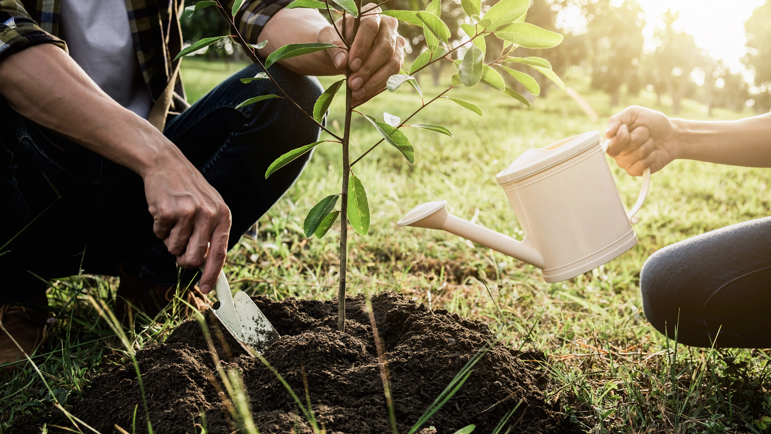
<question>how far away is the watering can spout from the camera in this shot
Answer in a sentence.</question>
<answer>The watering can spout sits about 26.4 in away.</answer>
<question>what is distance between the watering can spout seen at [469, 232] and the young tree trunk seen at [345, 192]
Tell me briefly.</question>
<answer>Just about 6.5 in.</answer>
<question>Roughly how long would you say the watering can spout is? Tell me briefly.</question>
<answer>6.7 in, roughly.</answer>
